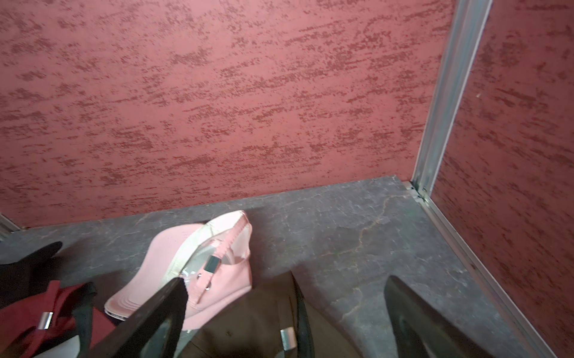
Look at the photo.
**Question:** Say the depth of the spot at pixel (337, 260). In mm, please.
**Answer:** Close to 367 millimeters.

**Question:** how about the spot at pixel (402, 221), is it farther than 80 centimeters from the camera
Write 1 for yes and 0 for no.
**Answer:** 0

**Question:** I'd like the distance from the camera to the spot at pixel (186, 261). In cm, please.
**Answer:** It's roughly 40.6 centimeters from the lens.

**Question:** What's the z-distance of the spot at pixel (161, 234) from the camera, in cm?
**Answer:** The camera is 43.0 centimeters from the spot at pixel (161, 234).

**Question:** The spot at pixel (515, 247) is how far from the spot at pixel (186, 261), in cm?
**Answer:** Best guess: 55.9 centimeters.

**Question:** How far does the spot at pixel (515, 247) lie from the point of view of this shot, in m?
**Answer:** Roughly 0.303 meters from the viewpoint.

